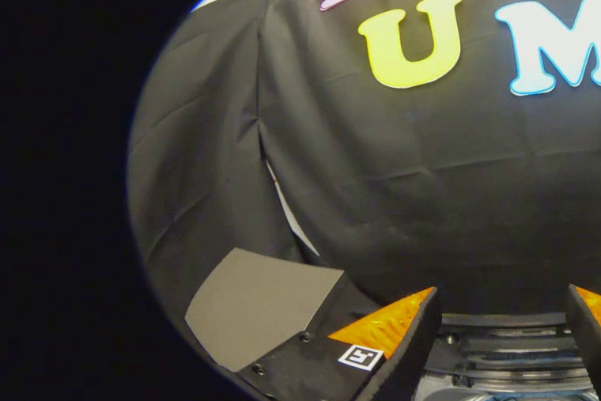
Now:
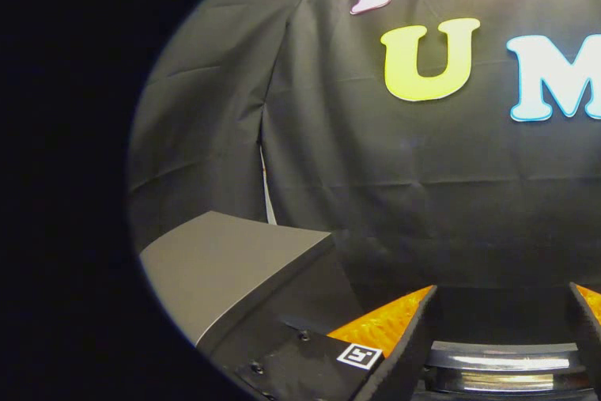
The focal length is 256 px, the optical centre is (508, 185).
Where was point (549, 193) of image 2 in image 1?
[562, 168]
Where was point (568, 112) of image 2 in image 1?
[574, 82]
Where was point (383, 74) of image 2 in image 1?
[369, 65]
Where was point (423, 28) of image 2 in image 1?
[401, 11]
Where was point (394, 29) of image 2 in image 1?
[370, 17]
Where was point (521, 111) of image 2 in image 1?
[522, 85]
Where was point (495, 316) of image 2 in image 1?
[521, 289]
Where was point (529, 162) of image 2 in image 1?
[537, 138]
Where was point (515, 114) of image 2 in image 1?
[515, 88]
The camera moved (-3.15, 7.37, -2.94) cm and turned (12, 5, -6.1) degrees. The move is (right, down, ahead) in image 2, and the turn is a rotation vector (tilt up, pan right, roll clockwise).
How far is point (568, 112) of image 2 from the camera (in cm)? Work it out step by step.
Same point in image 1: (574, 82)
Lens distortion: too large to triangulate
Depth by eye ≈ 63.6 cm
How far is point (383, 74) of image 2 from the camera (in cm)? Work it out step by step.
Same point in image 1: (369, 65)
Lens distortion: too large to triangulate
Depth by eye ≈ 63.8 cm
